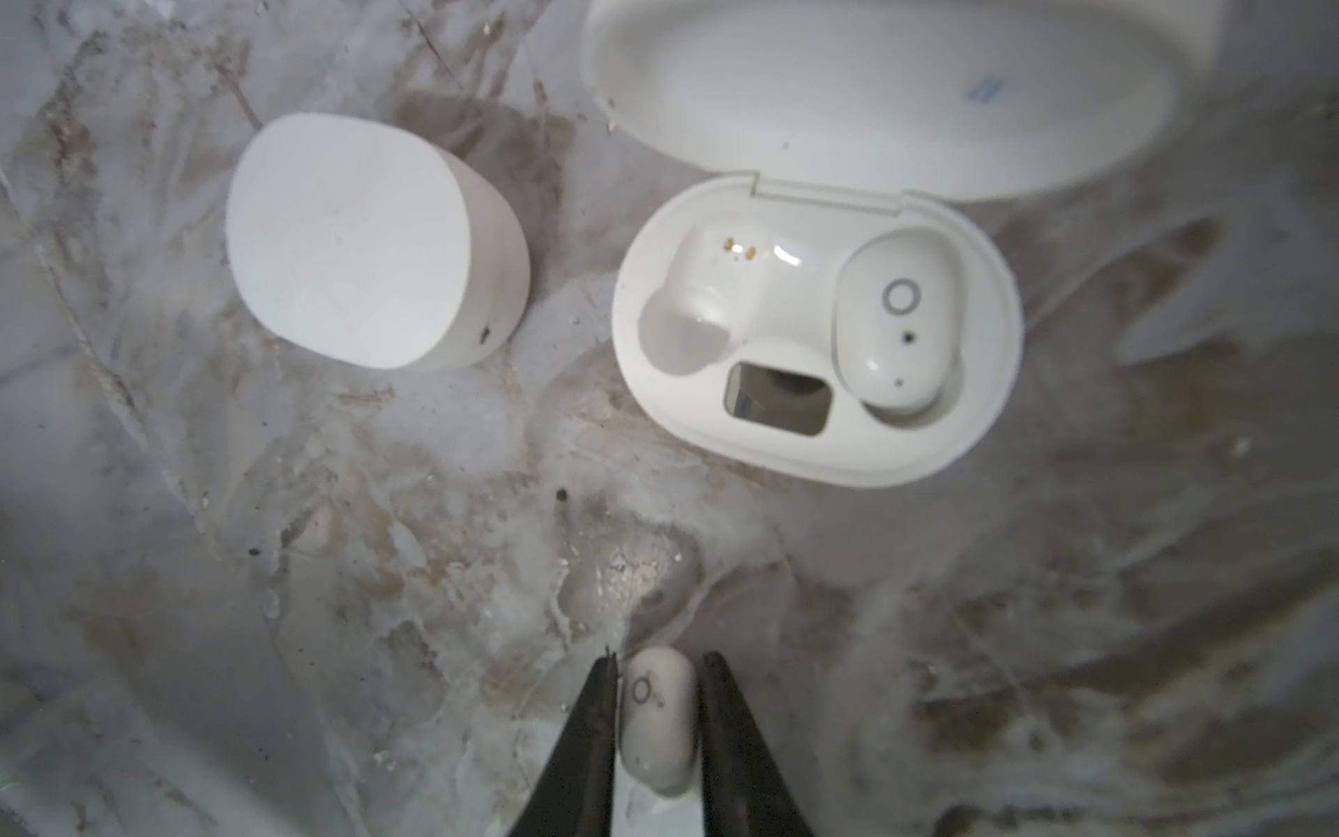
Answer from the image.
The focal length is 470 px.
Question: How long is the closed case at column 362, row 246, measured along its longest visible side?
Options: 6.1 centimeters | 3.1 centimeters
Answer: 6.1 centimeters

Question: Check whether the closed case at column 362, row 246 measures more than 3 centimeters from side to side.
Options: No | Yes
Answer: Yes

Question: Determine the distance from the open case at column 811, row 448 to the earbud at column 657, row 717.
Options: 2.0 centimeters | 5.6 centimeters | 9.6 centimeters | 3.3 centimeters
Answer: 5.6 centimeters

